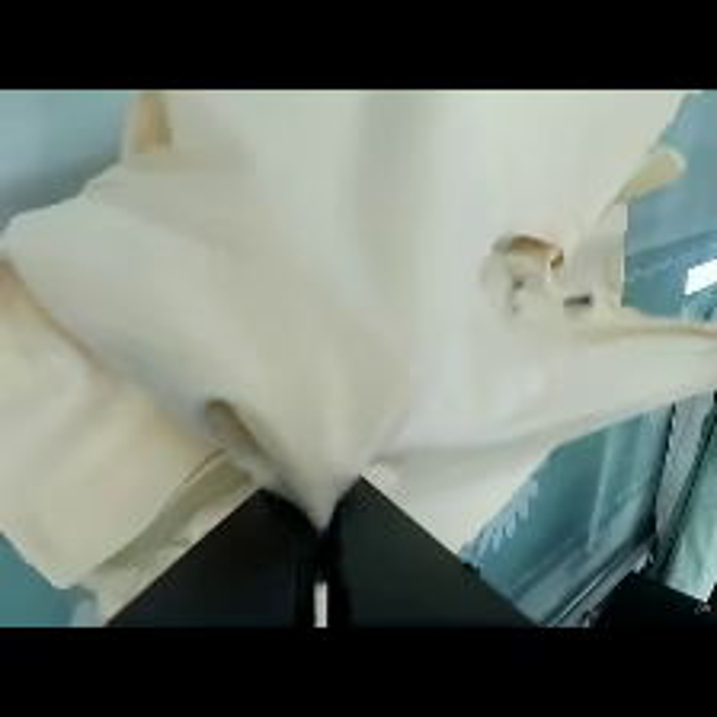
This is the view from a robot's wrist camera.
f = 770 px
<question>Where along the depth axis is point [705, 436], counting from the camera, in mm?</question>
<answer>775 mm</answer>
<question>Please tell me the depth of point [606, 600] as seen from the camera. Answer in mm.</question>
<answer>729 mm</answer>
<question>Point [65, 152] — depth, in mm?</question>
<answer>224 mm</answer>
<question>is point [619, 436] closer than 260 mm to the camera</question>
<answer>no</answer>
